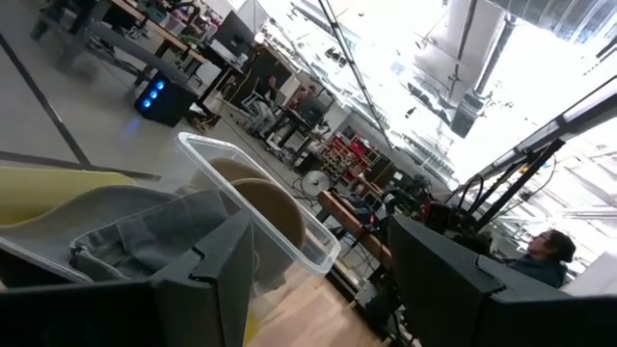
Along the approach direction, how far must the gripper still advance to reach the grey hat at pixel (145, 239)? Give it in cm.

18.4 cm forward.

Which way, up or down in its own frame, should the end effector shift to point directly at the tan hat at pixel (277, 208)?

For pointing at the tan hat at pixel (277, 208), the required vertical shift in gripper coordinates is down.

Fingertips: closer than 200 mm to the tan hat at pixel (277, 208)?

No

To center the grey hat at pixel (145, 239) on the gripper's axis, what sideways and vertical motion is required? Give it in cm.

The alignment correction needed for the grey hat at pixel (145, 239) in gripper coordinates is 18.3 cm to the left and 11.7 cm down.

